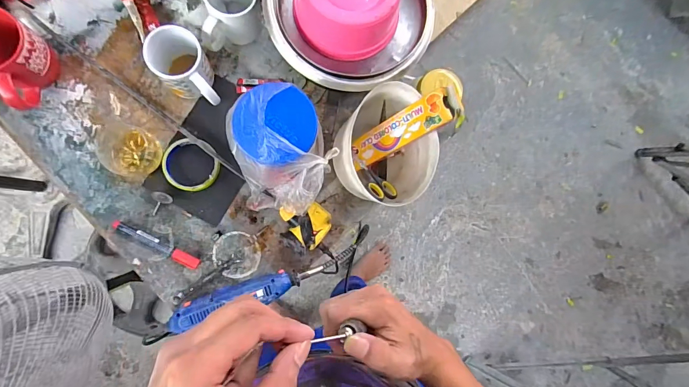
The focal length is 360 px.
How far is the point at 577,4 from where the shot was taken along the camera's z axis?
161.6cm

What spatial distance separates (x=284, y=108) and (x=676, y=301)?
6.457ft

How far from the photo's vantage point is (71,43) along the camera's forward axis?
1.966 ft

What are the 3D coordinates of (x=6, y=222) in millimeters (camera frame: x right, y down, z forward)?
(-1176, 102, 1264)

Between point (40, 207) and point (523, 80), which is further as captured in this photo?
point (523, 80)

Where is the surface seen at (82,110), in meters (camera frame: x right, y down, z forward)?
(-0.430, -0.136, 0.595)

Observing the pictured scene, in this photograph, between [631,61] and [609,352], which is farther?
[631,61]

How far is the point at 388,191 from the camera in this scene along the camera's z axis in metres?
0.583

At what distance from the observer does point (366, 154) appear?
1.950ft

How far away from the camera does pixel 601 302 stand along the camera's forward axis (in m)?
1.533

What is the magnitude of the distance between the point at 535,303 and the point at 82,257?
5.637ft

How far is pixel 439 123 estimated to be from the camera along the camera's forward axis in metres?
0.496

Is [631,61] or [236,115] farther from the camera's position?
[631,61]

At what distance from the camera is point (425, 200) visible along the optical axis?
1.450 metres

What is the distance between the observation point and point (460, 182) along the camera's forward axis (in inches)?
57.75

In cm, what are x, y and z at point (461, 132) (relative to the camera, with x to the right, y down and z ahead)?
(48.2, -24.9, 148.9)

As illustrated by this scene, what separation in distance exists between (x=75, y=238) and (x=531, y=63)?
6.329 ft

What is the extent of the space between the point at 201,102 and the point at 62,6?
270mm

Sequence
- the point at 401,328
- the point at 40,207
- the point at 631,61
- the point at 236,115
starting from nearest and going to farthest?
the point at 401,328, the point at 236,115, the point at 40,207, the point at 631,61

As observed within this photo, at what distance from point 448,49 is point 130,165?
1.303 meters

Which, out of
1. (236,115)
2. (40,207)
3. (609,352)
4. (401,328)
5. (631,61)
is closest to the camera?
(401,328)

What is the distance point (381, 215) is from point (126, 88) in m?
0.973

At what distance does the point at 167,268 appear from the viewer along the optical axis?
1.968 feet
